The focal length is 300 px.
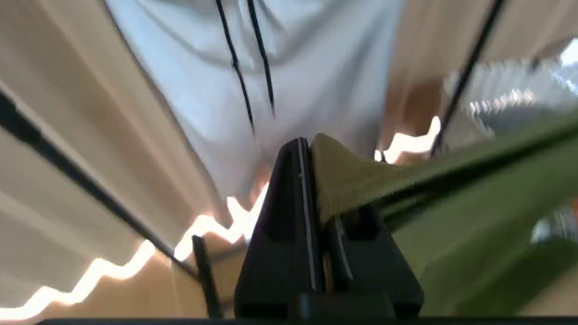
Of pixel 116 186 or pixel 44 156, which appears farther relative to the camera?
pixel 116 186

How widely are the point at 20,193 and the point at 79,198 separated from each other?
0.106 metres

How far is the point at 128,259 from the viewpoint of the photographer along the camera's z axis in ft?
3.190

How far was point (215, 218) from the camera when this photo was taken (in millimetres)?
1023

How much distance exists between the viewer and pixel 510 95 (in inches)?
33.54

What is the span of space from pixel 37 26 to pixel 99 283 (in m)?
0.855

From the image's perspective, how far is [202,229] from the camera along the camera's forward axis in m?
1.026

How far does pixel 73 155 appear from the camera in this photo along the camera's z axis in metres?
0.609

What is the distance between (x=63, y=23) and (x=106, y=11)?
0.211ft

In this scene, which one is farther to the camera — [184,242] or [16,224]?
[184,242]

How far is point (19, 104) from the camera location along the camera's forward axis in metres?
0.495

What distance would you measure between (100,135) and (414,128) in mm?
946

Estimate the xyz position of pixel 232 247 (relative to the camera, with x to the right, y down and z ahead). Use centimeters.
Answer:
(-19.2, 28.9, 102.0)

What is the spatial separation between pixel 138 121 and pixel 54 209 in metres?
0.316

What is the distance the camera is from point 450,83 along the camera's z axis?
917 mm

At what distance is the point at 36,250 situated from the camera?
77.2 centimetres

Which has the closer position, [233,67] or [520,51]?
[233,67]

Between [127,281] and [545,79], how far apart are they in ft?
4.531

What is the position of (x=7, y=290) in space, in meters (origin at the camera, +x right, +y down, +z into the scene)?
(-0.799, 0.364, 0.845)

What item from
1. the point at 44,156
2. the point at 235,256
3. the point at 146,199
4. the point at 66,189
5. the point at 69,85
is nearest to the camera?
the point at 44,156

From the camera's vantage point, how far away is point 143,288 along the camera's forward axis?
0.965 meters

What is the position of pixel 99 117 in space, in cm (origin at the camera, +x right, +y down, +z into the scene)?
(-36.8, -8.8, 57.7)

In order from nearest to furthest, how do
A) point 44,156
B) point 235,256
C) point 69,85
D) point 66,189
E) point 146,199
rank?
point 44,156 → point 69,85 → point 66,189 → point 146,199 → point 235,256
